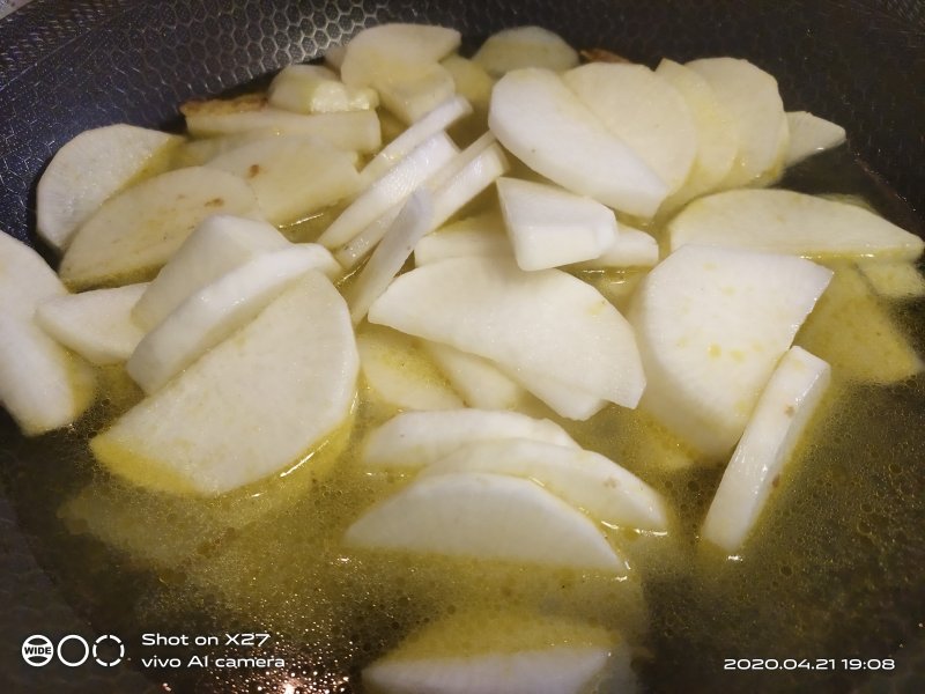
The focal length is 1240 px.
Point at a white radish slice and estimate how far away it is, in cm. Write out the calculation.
Location: (485, 524)
Edges: (360, 517), (626, 563)
Apparent size = sqrt((626 - 360)^2 + (563 - 517)^2) = 270 px
Physical size: about 6.2 cm
Depth = focal length * physical size / apparent size = 1240 * 6.2 / 270 = 28.5 cm
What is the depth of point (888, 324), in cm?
34.6
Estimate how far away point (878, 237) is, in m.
0.359
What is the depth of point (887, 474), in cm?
31.7
